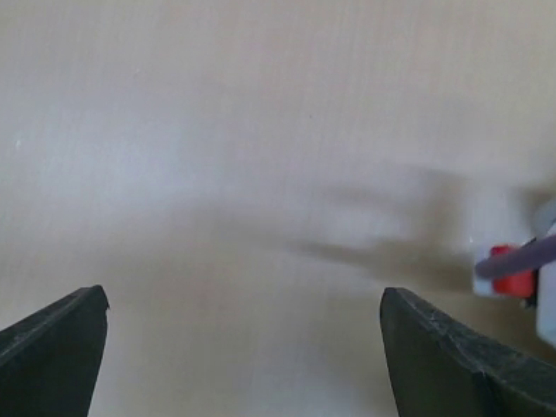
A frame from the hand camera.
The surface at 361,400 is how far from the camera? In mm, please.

about 255 millimetres

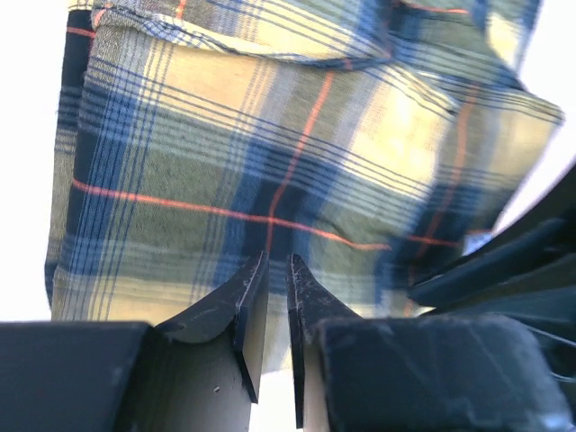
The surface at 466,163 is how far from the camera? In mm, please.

about 229 millimetres

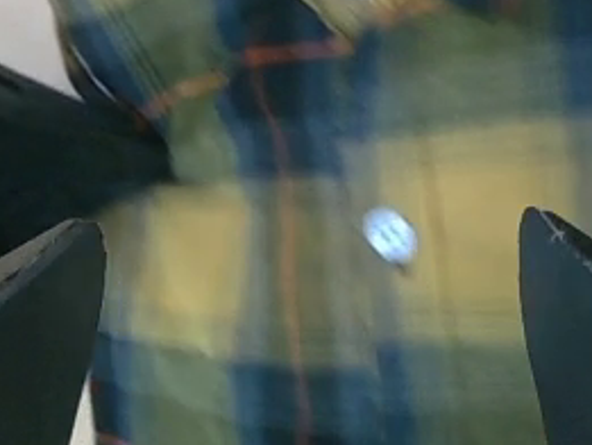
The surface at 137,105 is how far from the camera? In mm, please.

about 317 millimetres

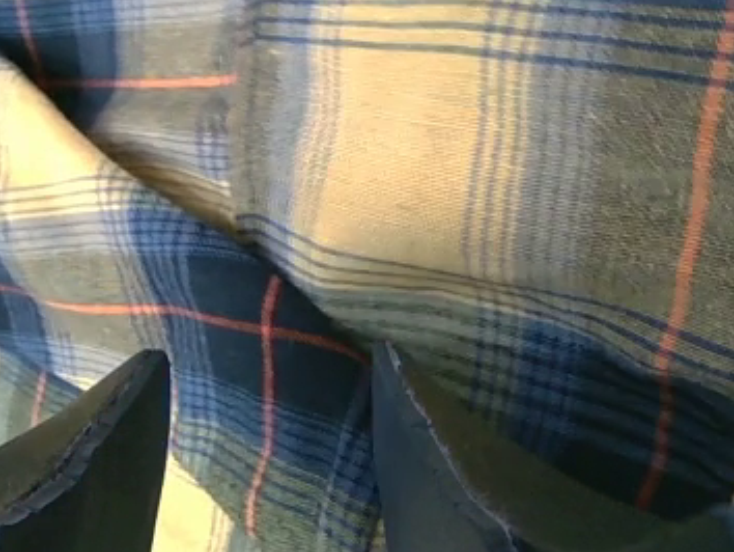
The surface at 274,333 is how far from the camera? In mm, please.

about 149 millimetres

